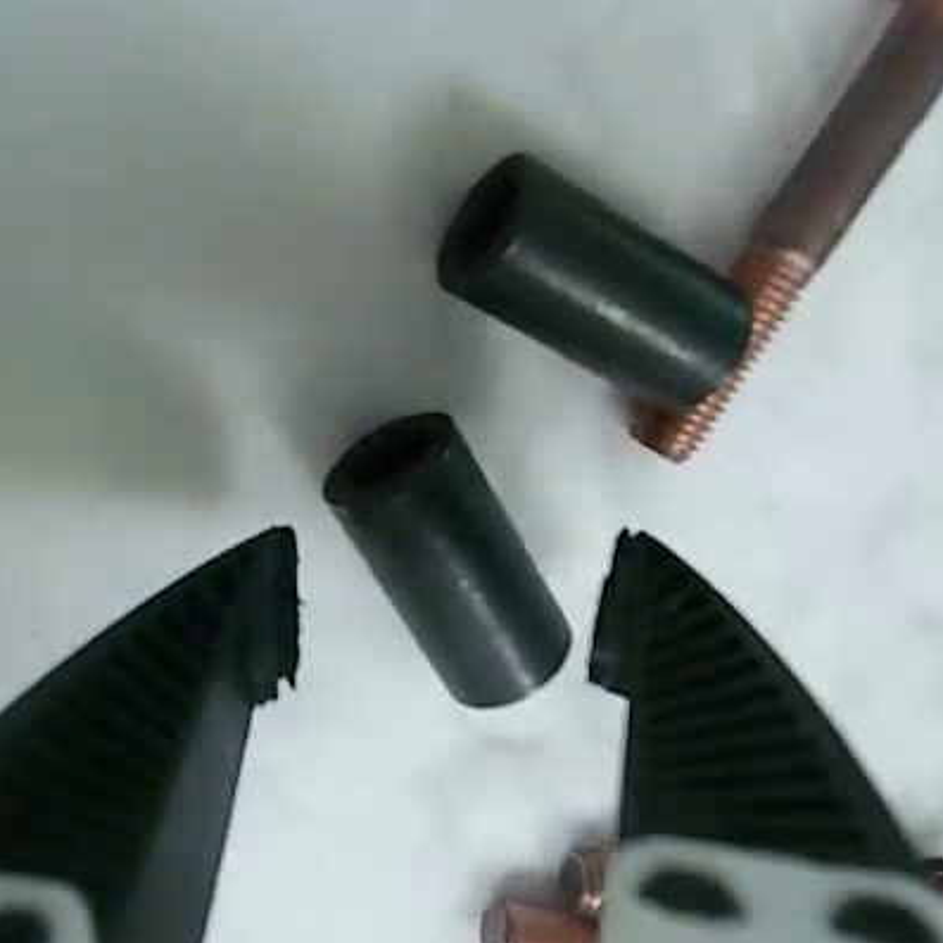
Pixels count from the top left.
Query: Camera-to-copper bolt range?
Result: It's 14.9 centimeters away.
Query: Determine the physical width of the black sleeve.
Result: 1.9 centimeters wide.
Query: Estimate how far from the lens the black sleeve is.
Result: Depth: 13.8 centimeters.
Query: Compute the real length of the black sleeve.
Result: That's around 4.2 centimeters.
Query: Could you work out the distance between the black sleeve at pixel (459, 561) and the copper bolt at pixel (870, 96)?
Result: That's roughly 8.6 centimeters.
